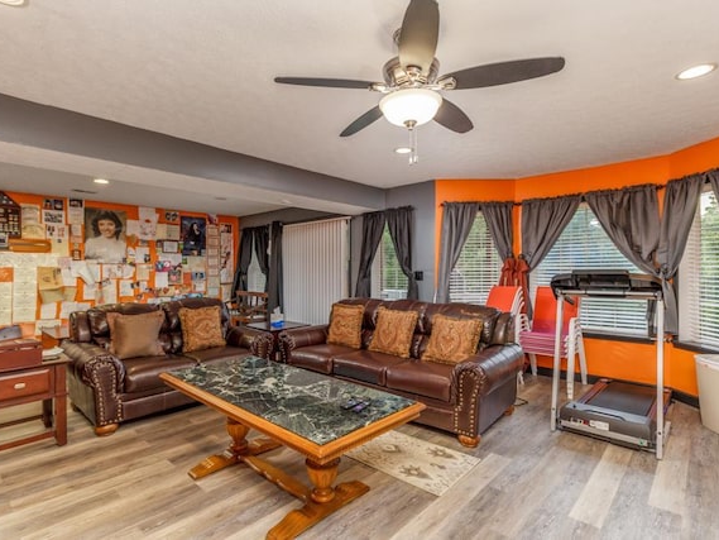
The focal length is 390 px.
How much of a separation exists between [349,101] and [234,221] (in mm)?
5604

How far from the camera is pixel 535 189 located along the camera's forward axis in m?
4.93

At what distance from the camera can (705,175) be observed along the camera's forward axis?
3626 millimetres

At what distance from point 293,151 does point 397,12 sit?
2.21 m

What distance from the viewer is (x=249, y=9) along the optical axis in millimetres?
1728

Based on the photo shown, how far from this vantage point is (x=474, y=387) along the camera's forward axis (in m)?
2.91

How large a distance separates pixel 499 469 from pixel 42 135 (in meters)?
3.90

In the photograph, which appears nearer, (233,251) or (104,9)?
(104,9)

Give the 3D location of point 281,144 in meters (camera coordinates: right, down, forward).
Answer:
(-0.73, -1.16, 3.61)

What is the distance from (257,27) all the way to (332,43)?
38 cm

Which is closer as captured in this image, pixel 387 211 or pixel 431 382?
pixel 431 382

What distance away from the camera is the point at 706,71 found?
2345 mm

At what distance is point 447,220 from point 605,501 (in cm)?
336

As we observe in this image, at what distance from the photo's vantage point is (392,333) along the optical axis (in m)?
3.95

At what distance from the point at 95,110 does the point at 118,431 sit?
248 cm

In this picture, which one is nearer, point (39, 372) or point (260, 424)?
point (260, 424)

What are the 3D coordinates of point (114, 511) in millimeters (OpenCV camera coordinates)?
(-1335, 1314, 2078)

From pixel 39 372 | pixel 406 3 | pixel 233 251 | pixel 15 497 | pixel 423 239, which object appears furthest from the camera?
pixel 233 251

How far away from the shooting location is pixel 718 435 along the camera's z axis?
319 centimetres

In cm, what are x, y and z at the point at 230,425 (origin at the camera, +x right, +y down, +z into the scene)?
(-87, 105, 261)

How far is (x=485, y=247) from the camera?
5160mm

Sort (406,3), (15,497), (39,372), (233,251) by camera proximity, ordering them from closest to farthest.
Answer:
(406,3)
(15,497)
(39,372)
(233,251)

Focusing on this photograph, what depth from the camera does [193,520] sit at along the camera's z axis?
2.03 meters
